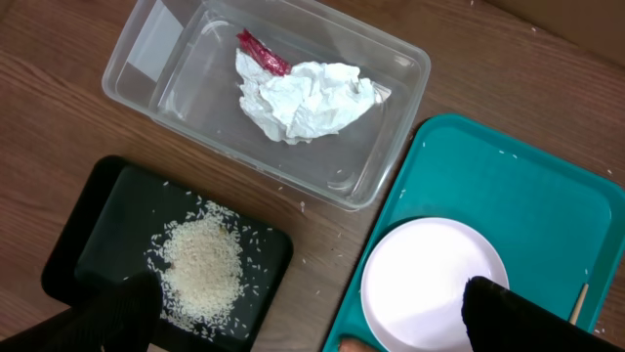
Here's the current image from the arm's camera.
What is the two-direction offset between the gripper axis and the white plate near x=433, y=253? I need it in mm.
Go 157 millimetres to the right and 202 millimetres down.
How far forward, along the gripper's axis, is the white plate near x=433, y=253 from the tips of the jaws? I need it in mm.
The white plate near x=433, y=253 is 259 millimetres ahead.
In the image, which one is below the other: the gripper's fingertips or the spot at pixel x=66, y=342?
In the image, the spot at pixel x=66, y=342 is below the gripper's fingertips.
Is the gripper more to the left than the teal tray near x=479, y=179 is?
yep
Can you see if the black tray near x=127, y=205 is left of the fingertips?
yep
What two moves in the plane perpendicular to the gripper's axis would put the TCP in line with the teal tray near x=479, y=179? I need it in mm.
The in-plane displacement from the gripper axis to the teal tray near x=479, y=179 amounts to 223 millimetres to the right and 119 millimetres down.
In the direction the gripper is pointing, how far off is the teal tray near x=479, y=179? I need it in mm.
That'd be 311 millimetres.
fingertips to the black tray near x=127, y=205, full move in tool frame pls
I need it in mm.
In the gripper's own frame, the offset from the fingertips to the black tray near x=127, y=205 is 250 millimetres to the left, 149 millimetres down and 291 millimetres forward.
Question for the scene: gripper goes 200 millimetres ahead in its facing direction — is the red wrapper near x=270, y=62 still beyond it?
yep
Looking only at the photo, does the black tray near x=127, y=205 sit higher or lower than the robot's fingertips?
In the photo, the black tray near x=127, y=205 appears higher than the robot's fingertips.
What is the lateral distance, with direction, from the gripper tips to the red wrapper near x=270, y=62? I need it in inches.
Close to 2.1 inches to the left.
